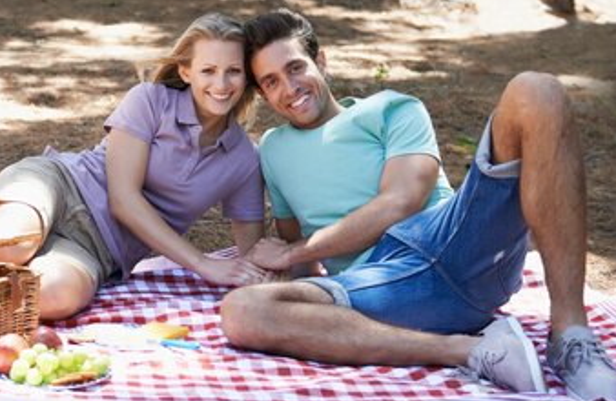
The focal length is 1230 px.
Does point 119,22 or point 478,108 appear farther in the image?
point 119,22

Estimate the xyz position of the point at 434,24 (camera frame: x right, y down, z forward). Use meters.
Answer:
(1.40, -1.95, 13.71)

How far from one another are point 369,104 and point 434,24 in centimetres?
963

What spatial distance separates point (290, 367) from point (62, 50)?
784cm

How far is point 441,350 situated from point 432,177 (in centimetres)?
65

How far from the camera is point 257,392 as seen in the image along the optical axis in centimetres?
355

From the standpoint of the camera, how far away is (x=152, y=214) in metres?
4.49

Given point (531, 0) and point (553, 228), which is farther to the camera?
point (531, 0)

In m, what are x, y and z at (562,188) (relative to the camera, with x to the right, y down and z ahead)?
(0.74, -0.03, 3.62)

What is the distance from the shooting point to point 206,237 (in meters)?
5.99

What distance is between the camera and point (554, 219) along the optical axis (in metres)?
3.65

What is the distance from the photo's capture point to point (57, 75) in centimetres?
971

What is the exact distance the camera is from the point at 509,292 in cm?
399

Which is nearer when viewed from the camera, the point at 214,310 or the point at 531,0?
the point at 214,310

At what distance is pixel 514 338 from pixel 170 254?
54.7 inches

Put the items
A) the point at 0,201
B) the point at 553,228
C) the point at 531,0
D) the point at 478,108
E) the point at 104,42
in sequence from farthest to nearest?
the point at 531,0, the point at 104,42, the point at 478,108, the point at 0,201, the point at 553,228

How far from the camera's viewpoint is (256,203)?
186 inches

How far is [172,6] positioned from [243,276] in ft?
30.0

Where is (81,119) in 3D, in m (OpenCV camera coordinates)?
(-1.52, -0.54, 8.21)

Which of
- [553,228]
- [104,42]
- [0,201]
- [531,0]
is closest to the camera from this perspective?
[553,228]

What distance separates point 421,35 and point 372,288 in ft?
30.4

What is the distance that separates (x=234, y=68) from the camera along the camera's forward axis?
14.4 ft

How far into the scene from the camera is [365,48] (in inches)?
456
